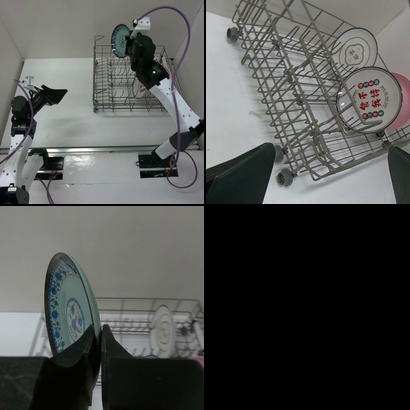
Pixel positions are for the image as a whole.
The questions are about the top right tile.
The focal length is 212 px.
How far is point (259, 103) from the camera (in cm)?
50.3
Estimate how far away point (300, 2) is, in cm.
59.4
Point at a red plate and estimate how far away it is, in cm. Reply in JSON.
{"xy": [371, 100], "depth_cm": 62.8}
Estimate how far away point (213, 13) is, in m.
0.541
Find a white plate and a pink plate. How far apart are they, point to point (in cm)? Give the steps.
White plate: at (354, 49), depth ≈ 71.4 cm
Pink plate: at (407, 99), depth ≈ 69.6 cm
Gap in the image plane ≈ 24.3 cm
Depth gap = 71.4 − 69.6 = 1.8 cm
Distance = √(gap in the image plane² + depth gap²) = √(24.3² + 1.8²) = 24.4 cm
